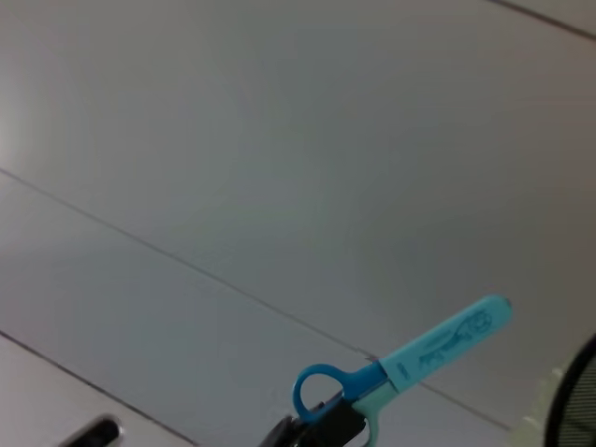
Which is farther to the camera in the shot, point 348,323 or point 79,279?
point 79,279

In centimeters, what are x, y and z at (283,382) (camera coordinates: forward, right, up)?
(75.0, -2.0, -21.0)

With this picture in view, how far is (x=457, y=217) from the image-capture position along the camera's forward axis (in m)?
0.508

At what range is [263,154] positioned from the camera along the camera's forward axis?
1.833 feet

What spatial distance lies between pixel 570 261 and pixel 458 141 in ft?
0.467

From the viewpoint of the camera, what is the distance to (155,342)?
827 millimetres

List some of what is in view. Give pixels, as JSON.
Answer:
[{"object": "scissors", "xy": [399, 366]}]

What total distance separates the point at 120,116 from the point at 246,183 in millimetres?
156

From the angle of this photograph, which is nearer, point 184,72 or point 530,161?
point 530,161

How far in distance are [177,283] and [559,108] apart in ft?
1.616

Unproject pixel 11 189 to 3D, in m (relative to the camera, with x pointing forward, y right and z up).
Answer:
(0.772, -0.384, 0.046)

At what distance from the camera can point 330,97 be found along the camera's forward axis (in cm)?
49.6

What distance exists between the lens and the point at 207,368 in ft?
2.654

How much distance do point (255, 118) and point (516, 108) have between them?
0.761 feet

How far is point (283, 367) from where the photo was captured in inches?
28.85

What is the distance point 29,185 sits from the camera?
2.455 ft

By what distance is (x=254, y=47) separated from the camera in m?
0.499

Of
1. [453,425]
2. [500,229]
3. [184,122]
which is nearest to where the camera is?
[500,229]
